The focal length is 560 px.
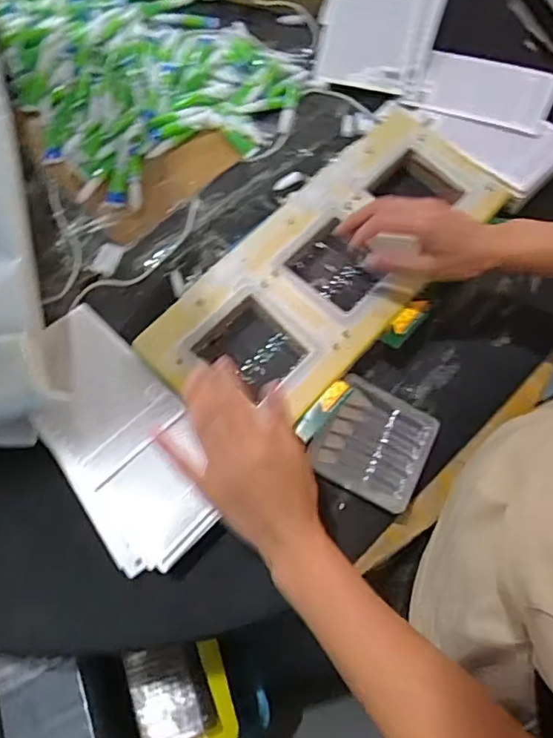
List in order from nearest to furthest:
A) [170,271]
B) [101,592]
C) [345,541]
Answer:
1. [101,592]
2. [345,541]
3. [170,271]

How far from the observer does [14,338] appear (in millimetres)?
477

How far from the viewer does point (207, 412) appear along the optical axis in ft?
1.44

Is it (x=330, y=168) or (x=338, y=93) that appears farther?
(x=338, y=93)

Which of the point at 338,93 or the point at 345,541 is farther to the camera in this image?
the point at 338,93

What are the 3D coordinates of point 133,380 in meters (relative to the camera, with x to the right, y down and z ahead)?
(-0.139, 0.010, 0.538)

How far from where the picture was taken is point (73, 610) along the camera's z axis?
0.49 metres

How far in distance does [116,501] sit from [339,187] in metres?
0.40

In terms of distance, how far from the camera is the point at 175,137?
0.65m

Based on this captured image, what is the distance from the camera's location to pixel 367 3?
0.72m

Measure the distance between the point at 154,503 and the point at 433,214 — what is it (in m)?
0.36

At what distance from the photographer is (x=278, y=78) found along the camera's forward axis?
702mm

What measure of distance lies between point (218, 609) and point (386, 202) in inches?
15.71

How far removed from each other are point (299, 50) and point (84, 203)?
35.4 centimetres

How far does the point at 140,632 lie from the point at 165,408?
0.20 m

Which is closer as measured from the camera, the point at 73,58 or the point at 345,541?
the point at 345,541

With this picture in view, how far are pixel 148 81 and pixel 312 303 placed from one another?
350mm

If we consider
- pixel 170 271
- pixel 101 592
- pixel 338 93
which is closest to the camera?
pixel 101 592

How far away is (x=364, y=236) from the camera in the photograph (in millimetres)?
527

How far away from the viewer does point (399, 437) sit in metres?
0.56

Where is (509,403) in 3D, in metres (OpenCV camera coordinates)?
(0.242, 0.035, 0.604)

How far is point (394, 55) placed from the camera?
716 mm

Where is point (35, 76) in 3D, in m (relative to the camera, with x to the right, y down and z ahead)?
(-0.292, -0.355, 0.653)
